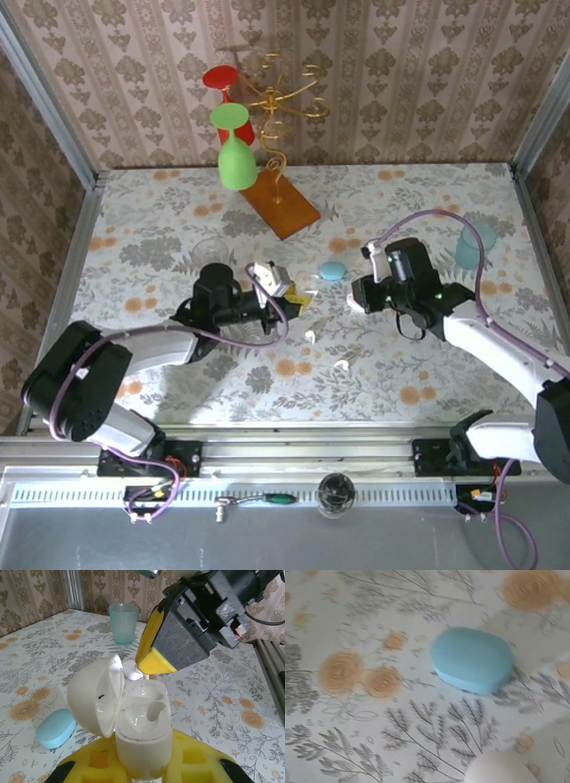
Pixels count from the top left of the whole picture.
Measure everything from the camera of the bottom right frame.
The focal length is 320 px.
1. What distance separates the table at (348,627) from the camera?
That's 11 in.
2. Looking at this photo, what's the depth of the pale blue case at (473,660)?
I'd say 9 in.
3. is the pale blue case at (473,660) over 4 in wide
nope
